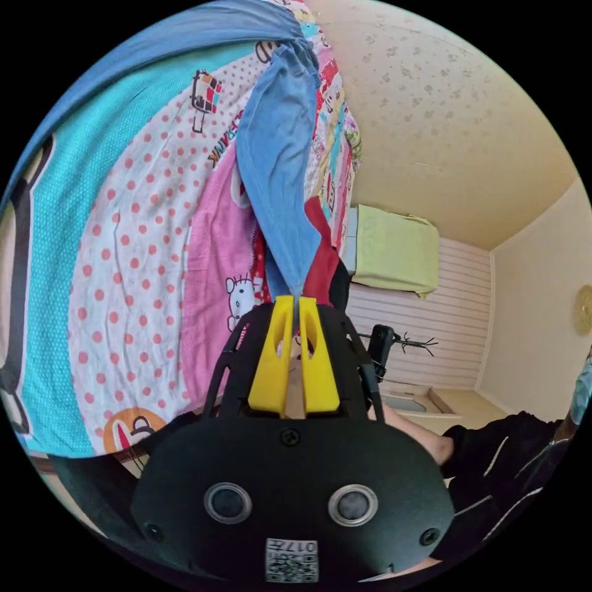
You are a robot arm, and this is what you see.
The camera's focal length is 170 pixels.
- distance from the surface at <386, 230> to the surface at <378, 260>: 0.39 meters
- dist the surface at <366, 263> to the surface at <404, 251>: 0.53 meters
- direct distance the surface at <421, 279>–the surface at <416, 242>: 0.46 meters
- the surface at <409, 227> camera distance: 1.78 meters
- depth reading for the surface at <404, 251>: 1.80 meters
- the surface at <378, 260> camera depth: 1.82 meters
